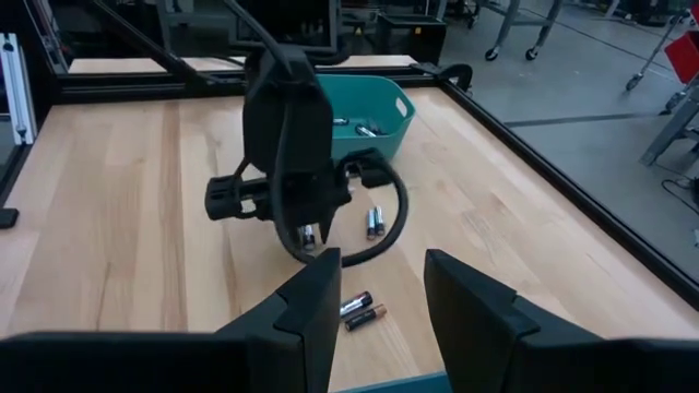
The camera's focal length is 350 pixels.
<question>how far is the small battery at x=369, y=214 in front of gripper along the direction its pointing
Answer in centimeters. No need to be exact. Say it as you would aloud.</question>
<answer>Thirty-one centimetres</answer>
